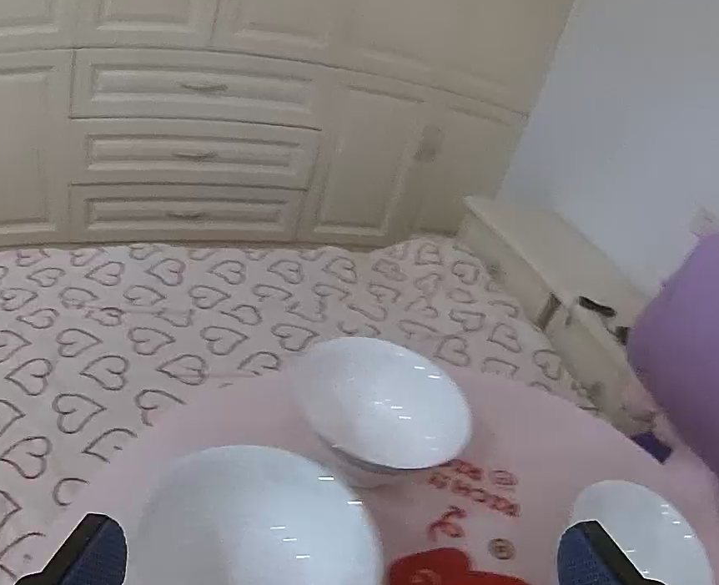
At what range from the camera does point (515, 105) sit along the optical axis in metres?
1.79

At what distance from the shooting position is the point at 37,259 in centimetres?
111.8

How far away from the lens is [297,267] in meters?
1.33

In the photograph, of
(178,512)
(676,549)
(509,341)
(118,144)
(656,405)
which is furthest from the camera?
(118,144)

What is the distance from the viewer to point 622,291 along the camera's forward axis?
1.37m

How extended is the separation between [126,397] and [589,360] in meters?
0.99

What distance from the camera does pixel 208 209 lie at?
1.65 meters

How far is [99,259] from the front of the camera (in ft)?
3.85

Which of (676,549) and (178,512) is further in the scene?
(676,549)

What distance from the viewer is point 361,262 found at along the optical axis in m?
1.42

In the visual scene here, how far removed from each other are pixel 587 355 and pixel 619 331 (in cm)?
10.0

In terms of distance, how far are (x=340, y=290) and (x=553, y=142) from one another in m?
1.01

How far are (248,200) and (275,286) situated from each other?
21.79 inches

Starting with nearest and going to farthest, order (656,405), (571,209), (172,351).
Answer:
1. (656,405)
2. (172,351)
3. (571,209)

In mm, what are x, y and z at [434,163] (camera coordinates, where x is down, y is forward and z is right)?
(-467, 1836, 266)

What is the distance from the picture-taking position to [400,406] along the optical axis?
376mm

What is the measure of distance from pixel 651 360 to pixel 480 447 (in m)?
0.37

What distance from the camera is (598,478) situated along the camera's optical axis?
0.41 m

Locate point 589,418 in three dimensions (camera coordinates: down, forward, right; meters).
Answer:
(0.118, 0.475, 0.229)

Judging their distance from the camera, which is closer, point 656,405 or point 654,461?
point 654,461

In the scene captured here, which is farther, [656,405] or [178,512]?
[656,405]

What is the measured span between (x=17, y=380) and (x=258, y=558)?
81.3 centimetres

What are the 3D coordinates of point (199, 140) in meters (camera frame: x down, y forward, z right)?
(-0.475, 1.509, -0.477)
